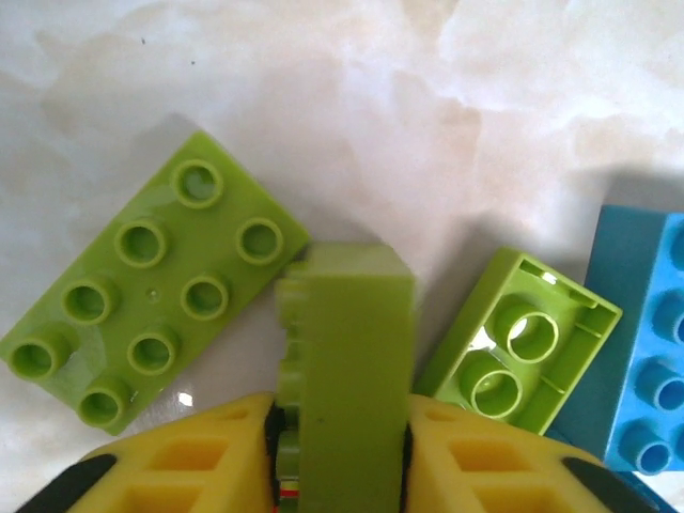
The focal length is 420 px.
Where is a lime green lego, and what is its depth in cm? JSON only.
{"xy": [347, 342], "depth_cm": 7.0}
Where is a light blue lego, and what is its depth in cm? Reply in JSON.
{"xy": [647, 353], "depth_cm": 9.6}
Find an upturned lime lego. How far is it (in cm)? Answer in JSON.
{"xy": [518, 347], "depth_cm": 10.2}
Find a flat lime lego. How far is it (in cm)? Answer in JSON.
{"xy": [150, 283], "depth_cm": 8.5}
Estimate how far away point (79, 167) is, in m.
0.09
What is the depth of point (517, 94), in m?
0.10
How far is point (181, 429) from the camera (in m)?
0.07
